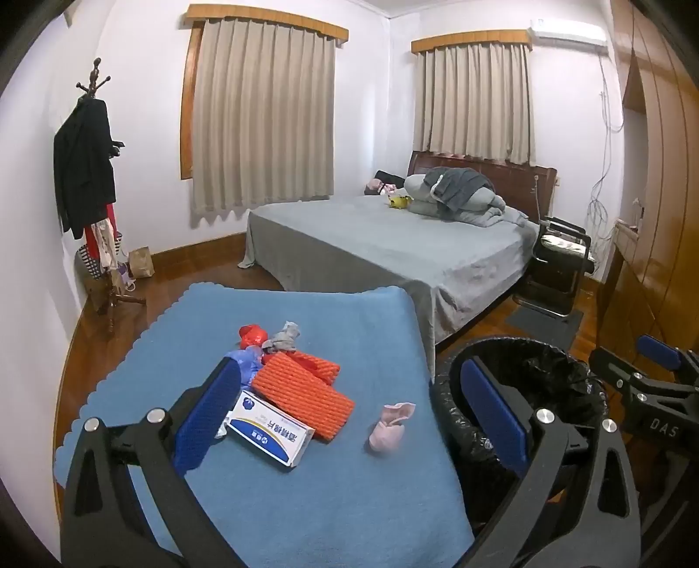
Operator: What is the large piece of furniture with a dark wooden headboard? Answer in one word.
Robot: Bed
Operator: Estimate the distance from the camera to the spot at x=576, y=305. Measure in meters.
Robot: Somewhere near 1.62 m.
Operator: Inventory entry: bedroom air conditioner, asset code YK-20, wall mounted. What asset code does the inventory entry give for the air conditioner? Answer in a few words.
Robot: Asset code YK-20
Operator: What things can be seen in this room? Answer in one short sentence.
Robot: There is a bed, two curtained windows, a coat stand, an air conditioner, a lined black bin and a blue-covered surface with a box and cloths on it.
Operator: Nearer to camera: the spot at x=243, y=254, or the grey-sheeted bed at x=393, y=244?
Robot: The grey-sheeted bed at x=393, y=244 is closer to the camera.
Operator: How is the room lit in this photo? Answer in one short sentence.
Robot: The room is brightly and fairly evenly lit.
